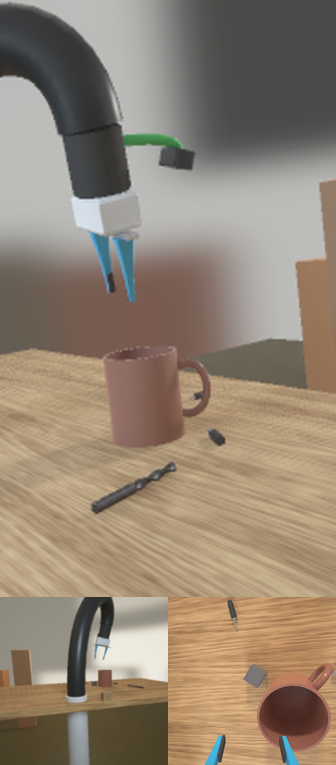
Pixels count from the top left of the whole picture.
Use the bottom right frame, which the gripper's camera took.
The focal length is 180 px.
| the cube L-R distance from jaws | 0.4 centimeters to the right |
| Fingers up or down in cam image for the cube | up |
